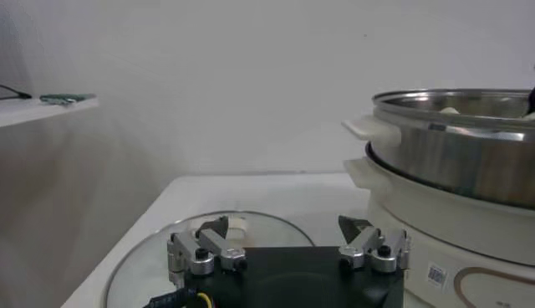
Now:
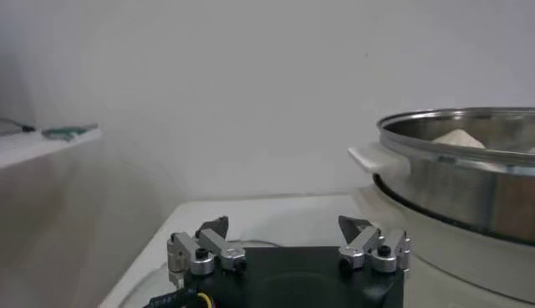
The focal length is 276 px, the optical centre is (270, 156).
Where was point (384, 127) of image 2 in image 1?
[379, 101]
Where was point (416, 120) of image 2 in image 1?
[410, 99]
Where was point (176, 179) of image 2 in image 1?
[173, 152]
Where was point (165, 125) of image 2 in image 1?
[162, 97]
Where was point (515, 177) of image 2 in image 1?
[499, 142]
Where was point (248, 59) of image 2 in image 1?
[248, 34]
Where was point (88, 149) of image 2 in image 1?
[84, 119]
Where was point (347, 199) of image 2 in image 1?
[340, 177]
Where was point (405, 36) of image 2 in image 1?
[406, 17]
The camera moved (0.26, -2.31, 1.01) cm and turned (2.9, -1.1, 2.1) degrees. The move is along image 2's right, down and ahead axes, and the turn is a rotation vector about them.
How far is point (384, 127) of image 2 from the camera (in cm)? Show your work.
Same point in image 1: (379, 101)
Lens distortion: small
With the camera's turn undone = (379, 101) rotated by (-2.9, 1.1, -2.1) degrees = (382, 111)
Parallax in y = 111 - 127 = -16 px
Pixels from centre = 111 - 156 = -45 px
Depth = (focal length × move down - pixels from centre × move ahead) / parallax = (276 × (-2.31) - (-45) × 1.01) / (-16) = (-637.56 - (-45.45)) / (-16) = -592.11 / (-16) = 37.0 cm
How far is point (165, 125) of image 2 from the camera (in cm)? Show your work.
Same point in image 1: (162, 97)
Lens distortion: small
With the camera's turn undone = (162, 97) rotated by (-2.9, 1.1, -2.1) degrees = (167, 116)
Parallax in y = 116 - 125 = -9 px, too small to triangulate
Depth by eye ≈ 65.3 cm
